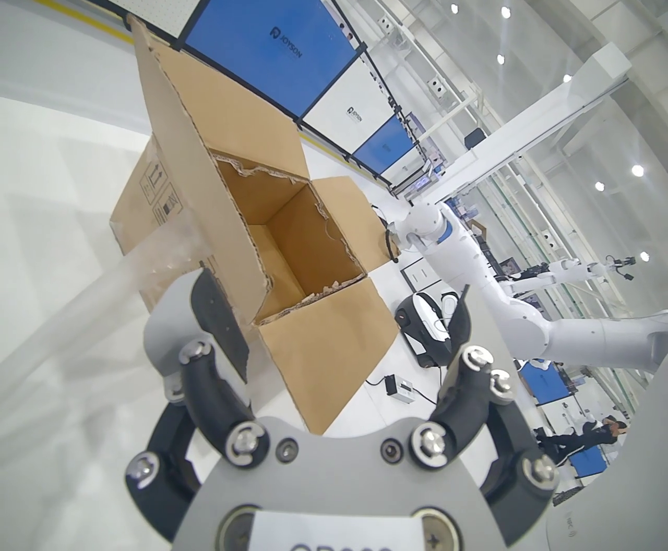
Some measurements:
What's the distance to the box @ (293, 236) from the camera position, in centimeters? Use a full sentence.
Seen from the camera, the box @ (293, 236) lies at a depth of 53.6 cm.

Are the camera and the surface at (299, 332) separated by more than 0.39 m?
no

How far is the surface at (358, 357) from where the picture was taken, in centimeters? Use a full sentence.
The distance from the camera to the surface at (358, 357) is 33.4 cm.

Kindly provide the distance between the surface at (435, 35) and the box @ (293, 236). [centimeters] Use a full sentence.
As the crow flies, the surface at (435, 35) to the box @ (293, 236) is 764.0 cm.

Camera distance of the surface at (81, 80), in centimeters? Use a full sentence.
Looking through the camera, the surface at (81, 80) is about 109.1 cm away.

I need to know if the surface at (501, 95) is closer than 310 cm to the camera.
no

